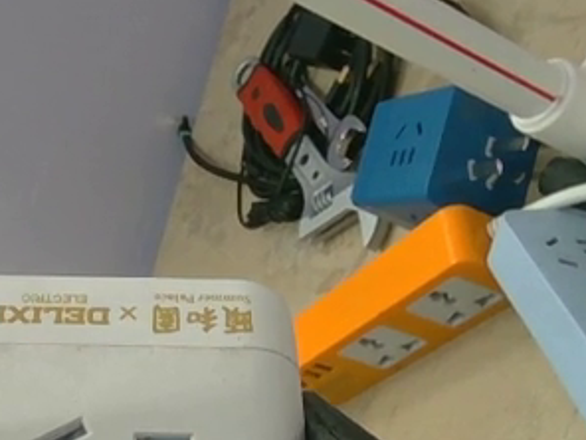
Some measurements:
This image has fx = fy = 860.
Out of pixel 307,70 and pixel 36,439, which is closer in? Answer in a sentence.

Of pixel 307,70 and pixel 36,439, the lower depth value goes to pixel 36,439.

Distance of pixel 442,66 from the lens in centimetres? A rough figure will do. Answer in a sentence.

The depth of pixel 442,66 is 36 cm.

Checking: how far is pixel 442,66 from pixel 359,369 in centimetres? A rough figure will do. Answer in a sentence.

Pixel 359,369 lies at a distance from pixel 442,66 of about 18 cm.

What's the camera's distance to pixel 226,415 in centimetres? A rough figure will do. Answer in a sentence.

Seen from the camera, pixel 226,415 lies at a depth of 12 cm.

